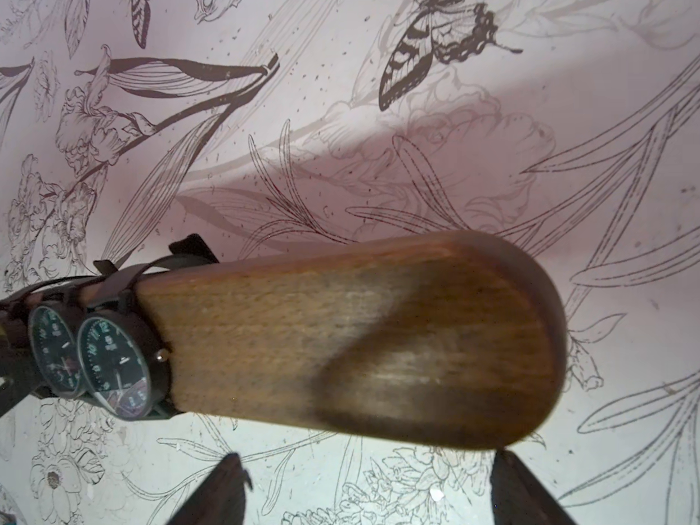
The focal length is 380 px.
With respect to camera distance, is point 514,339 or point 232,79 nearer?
point 514,339

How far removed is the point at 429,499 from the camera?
0.569 feet

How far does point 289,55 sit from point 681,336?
224 millimetres

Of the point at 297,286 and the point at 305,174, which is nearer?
the point at 297,286

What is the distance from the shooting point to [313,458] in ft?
0.683

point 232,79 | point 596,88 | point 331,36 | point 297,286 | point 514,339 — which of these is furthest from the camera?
point 232,79

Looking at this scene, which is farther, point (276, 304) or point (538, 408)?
point (276, 304)

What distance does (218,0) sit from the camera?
25.5 centimetres

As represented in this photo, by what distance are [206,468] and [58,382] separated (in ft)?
0.392

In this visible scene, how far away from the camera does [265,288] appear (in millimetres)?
110

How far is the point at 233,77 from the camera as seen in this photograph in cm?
24.7

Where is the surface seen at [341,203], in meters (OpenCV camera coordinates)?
(-0.004, -0.029, 0.201)

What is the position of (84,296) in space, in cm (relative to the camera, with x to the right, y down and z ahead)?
(-10.7, 1.3, 15.9)

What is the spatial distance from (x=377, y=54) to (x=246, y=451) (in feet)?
0.735

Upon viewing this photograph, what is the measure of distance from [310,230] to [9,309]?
5.83 inches

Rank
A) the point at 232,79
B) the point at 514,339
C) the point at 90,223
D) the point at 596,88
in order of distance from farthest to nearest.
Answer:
1. the point at 90,223
2. the point at 232,79
3. the point at 596,88
4. the point at 514,339

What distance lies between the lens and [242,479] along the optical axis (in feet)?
0.321

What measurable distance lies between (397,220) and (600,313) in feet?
0.301

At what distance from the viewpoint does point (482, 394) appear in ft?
0.269

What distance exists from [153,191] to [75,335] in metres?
0.161

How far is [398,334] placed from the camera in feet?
0.296

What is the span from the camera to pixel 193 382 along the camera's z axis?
0.436 feet

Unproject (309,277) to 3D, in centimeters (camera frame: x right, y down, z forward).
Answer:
(-1.1, 0.4, 10.2)
